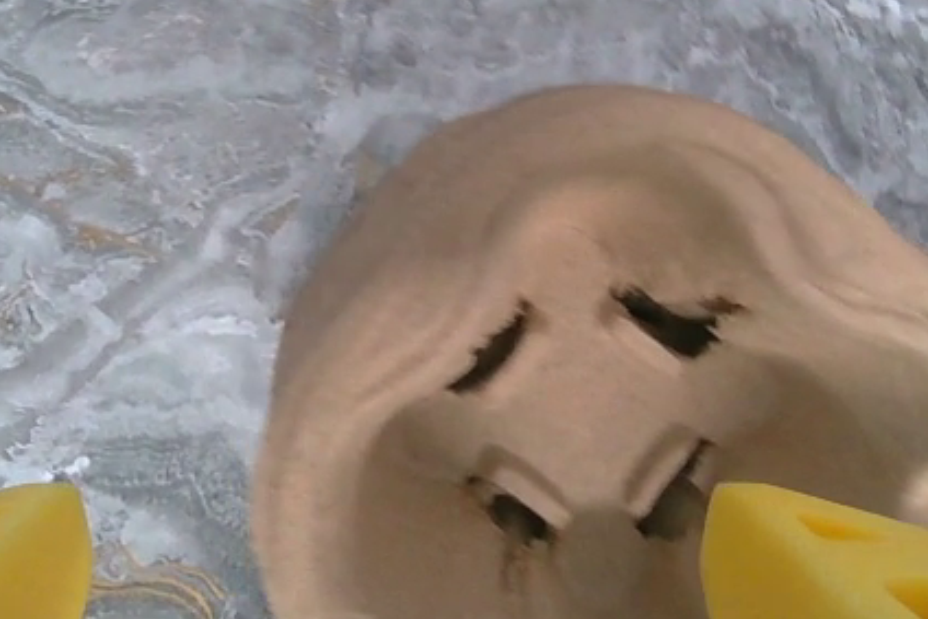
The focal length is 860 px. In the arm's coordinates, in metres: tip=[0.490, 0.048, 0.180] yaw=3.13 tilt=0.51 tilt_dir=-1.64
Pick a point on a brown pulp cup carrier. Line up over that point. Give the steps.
Brown pulp cup carrier: pixel (607, 305)
Where the gripper would land: (388, 469)
Error right in the image: about 0.042 m
Error up in the image: about 0.020 m
Image right, in the arm's axes = (cos(yaw), sin(yaw)) = (cos(3.13), sin(3.13)) = (-1.000, 0.012)
Image up, in the arm's axes = (-sin(yaw), cos(yaw)) = (-0.012, -1.000)
Move = error right * image right + error up * image up = 0.042 * (-1.000, 0.012) + 0.020 * (-0.012, -1.000) = (-0.042, -0.019) m
Goal = tip + move = (0.490, 0.048) + (-0.042, -0.019) = (0.448, 0.029) m
Length of the move = sqrt((-0.042)^2 + (-0.019)^2) = 0.046 m
Already lined up (within 0.02 m)? 0.046 >= 0.02, so no
